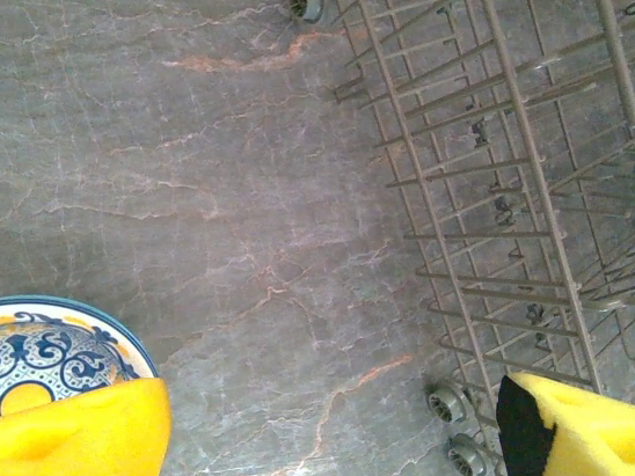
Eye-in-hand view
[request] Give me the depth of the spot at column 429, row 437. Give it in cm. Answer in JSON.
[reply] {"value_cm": 38.1}
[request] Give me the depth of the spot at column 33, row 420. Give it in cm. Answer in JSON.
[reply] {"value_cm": 7.4}
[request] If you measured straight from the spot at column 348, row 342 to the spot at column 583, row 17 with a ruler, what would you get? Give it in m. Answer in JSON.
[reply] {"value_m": 0.462}
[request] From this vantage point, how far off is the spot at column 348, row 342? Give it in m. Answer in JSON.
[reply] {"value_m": 0.349}
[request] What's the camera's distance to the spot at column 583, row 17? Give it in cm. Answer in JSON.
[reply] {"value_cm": 50.7}
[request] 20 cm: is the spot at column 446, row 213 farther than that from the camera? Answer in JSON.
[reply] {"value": true}
